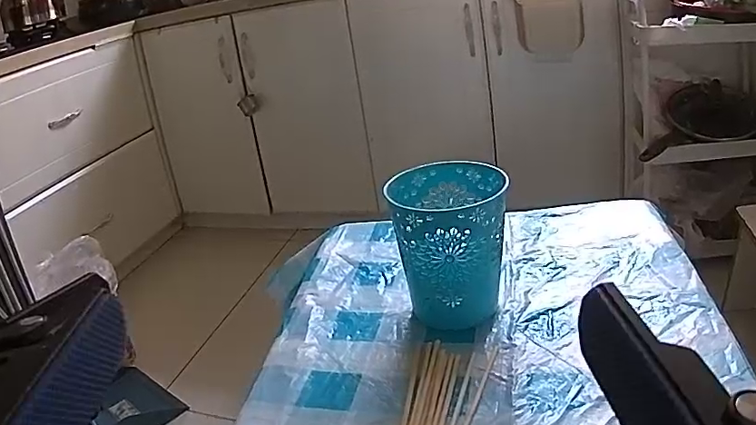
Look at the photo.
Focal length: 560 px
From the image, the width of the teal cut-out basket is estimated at 113 millimeters.
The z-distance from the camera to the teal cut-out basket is 565 millimeters.
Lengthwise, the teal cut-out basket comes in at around 201 millimeters.
